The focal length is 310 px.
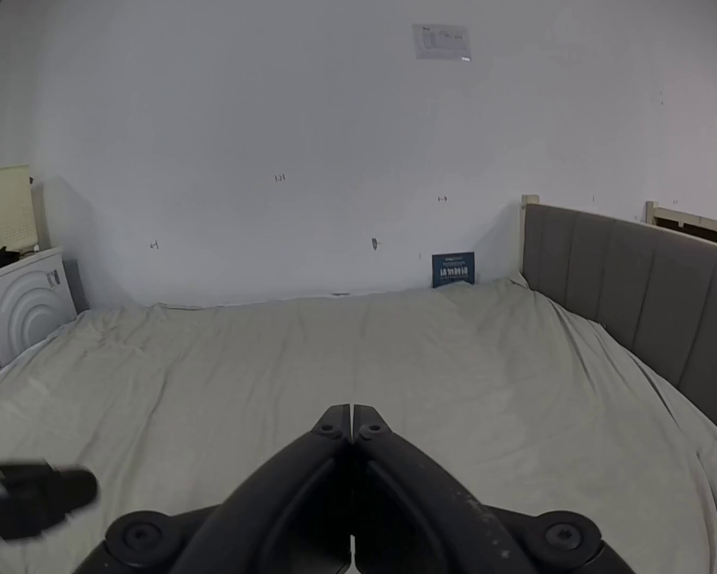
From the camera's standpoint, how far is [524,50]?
0.891 meters

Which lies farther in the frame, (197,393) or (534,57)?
(534,57)

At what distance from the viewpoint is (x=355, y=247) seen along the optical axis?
117.6 cm

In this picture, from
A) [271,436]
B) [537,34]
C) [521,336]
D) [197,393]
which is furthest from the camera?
[537,34]

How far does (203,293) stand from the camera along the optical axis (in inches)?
48.81

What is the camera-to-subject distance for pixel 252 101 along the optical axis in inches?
39.09

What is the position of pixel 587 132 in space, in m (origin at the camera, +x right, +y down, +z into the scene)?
(1.028, -0.678, 0.988)

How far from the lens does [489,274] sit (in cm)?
120.0

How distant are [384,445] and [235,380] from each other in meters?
0.651

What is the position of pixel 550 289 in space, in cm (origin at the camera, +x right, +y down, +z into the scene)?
(62.1, 1.2, 86.0)

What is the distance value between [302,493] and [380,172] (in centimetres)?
113.4

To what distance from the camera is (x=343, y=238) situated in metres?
1.165

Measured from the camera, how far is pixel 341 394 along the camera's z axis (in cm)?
58.3

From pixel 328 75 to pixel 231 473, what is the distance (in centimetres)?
123.0

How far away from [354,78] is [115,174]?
3.827ft

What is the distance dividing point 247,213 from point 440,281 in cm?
82.4

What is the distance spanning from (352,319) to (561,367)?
0.593 m

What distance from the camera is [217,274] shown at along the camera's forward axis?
3.980ft

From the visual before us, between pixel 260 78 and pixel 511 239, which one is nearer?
pixel 260 78

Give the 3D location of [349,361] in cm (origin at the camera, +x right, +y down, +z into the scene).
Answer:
(-2.1, 17.3, 70.0)

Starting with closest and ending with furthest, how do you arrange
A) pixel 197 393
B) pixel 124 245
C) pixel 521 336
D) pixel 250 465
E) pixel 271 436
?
pixel 250 465, pixel 271 436, pixel 197 393, pixel 521 336, pixel 124 245

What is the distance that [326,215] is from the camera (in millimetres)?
1138

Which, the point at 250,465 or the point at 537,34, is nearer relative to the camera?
the point at 250,465
